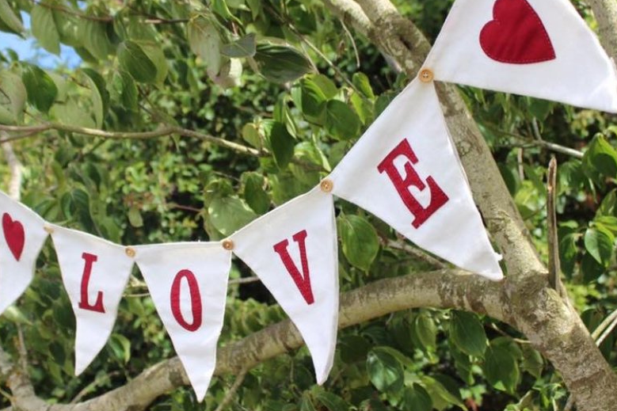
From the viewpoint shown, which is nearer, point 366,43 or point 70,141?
point 70,141

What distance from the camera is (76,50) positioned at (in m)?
1.93

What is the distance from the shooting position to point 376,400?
1.94 metres

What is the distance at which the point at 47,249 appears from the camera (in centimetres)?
205

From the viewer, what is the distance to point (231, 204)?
5.51ft

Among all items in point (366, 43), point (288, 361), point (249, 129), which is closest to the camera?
point (249, 129)

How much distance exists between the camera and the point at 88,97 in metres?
2.70

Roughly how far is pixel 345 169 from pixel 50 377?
100 inches

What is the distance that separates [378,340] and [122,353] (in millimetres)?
739

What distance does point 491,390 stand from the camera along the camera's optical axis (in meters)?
2.94

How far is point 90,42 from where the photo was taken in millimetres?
1814

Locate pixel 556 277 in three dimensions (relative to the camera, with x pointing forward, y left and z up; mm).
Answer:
(1438, -393, -114)

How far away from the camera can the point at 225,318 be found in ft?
7.63

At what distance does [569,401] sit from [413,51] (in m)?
0.66

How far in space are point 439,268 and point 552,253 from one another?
17.6 inches

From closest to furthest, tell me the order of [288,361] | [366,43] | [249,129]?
[249,129]
[288,361]
[366,43]

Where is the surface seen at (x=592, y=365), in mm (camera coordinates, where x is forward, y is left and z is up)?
(1434, -447, -252)

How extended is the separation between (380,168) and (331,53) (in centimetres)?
167

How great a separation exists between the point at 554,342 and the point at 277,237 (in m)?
0.47

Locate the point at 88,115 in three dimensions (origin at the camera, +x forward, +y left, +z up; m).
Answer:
(1.75, 0.43, 0.18)

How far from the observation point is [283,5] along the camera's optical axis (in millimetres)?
1669

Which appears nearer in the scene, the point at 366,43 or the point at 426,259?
the point at 426,259

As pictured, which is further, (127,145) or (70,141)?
(127,145)
